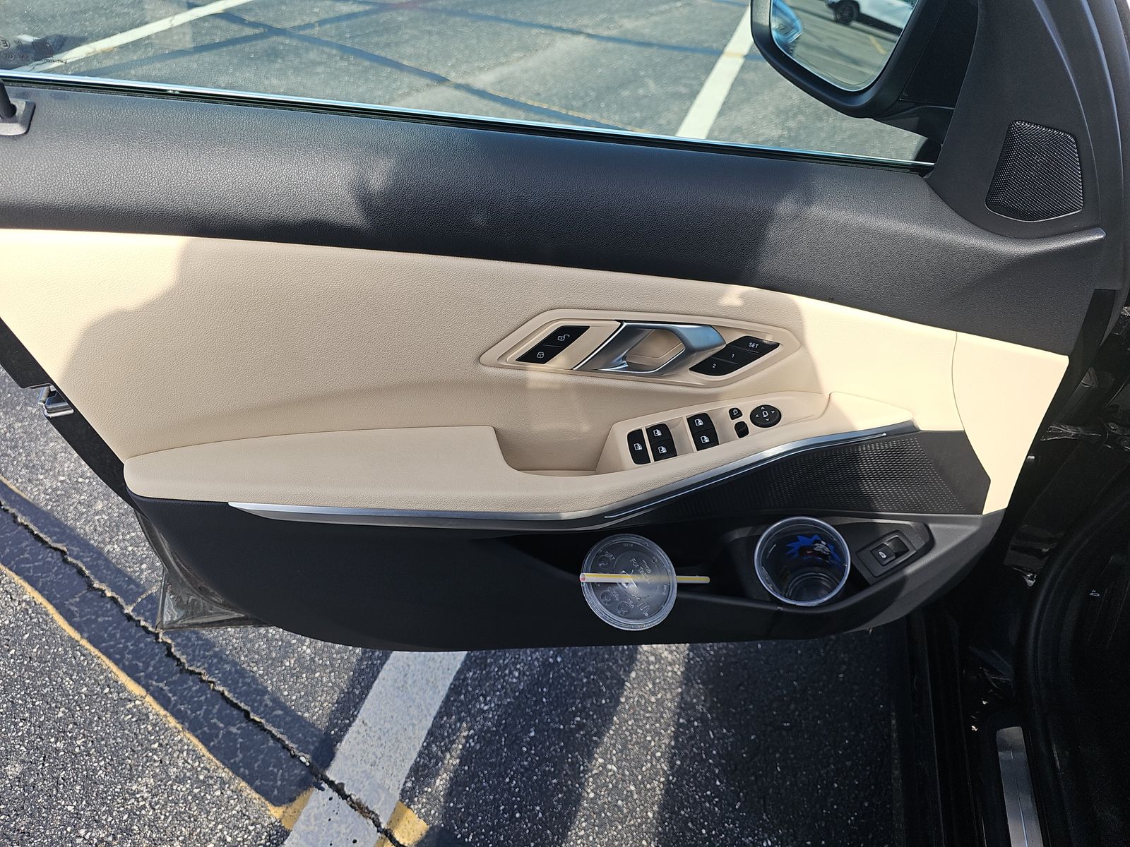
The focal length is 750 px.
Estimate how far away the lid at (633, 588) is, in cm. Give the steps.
Edge pixels: (579, 580), (676, 580)
True size ≈ 9.8 cm
Size in the image = 676 − 579 = 97 px
Depth = focal length × true size ÷ size in the image = 750 × 9.8 ÷ 97 = 75.8 cm
